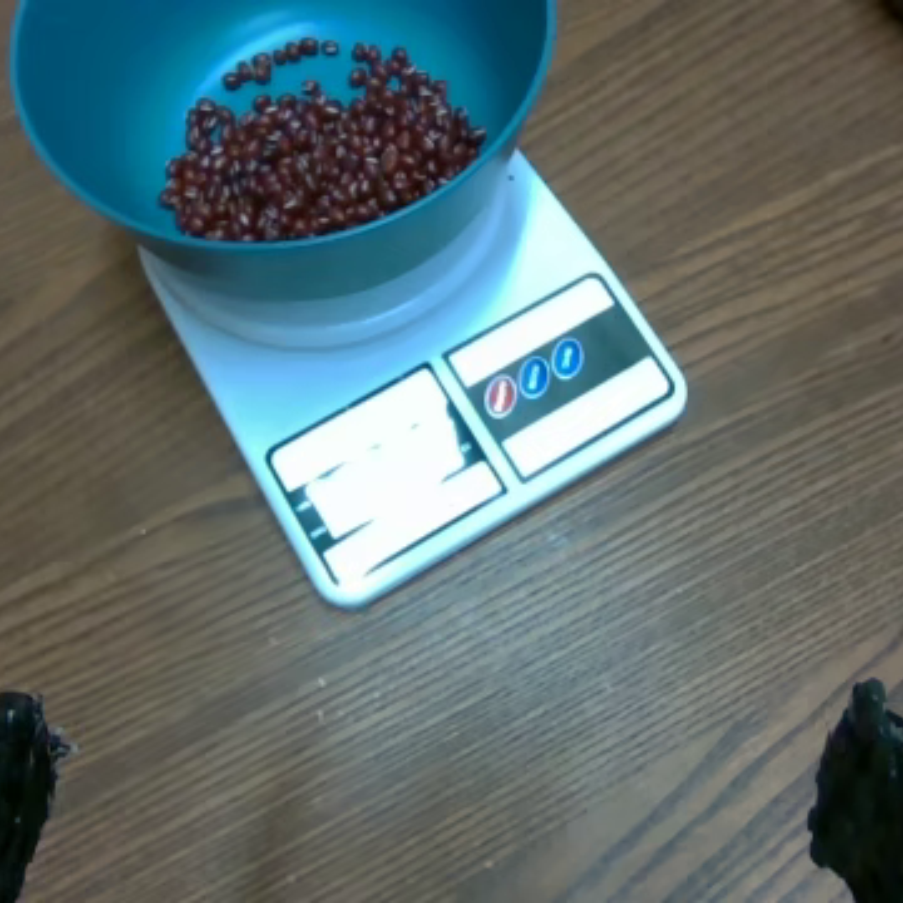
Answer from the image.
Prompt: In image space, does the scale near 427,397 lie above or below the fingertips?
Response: above

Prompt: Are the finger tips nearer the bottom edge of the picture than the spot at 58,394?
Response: yes

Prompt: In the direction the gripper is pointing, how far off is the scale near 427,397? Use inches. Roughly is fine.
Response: 8

